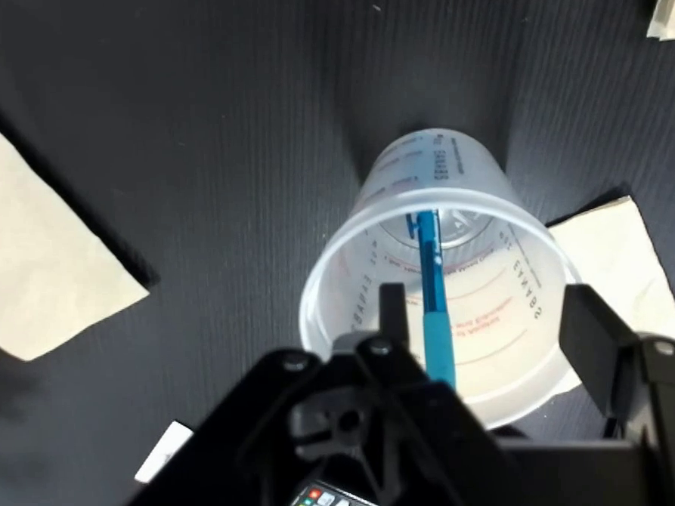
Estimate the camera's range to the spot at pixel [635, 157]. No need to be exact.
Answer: About 0.25 meters.
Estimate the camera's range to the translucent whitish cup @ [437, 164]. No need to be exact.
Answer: About 0.20 meters.
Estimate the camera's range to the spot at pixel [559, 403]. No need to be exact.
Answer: About 0.33 meters.
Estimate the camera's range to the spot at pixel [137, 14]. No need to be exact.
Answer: About 0.25 meters.
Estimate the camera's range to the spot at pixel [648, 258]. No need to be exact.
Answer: About 0.27 meters.
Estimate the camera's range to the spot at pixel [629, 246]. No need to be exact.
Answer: About 0.27 meters.
